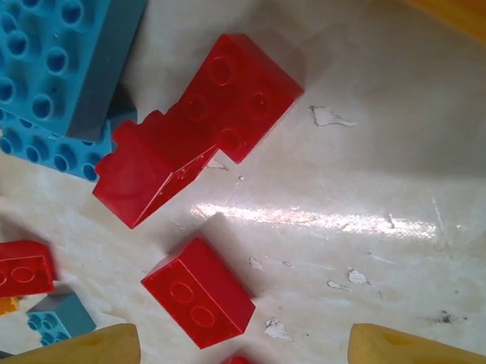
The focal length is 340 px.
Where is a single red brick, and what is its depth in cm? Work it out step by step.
Pixel: (198, 293)
Opposite edges: (171, 259), (235, 337)
Size in the image = √((235 − 171)² + (337 − 259)²) = 101 px
Physical size ≈ 4.9 cm
Distance = focal length × physical size / size in the image = 340 × 4.9 / 101 = 16.5 cm
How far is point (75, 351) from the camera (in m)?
0.07
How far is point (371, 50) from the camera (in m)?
0.11
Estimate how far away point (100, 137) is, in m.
0.14
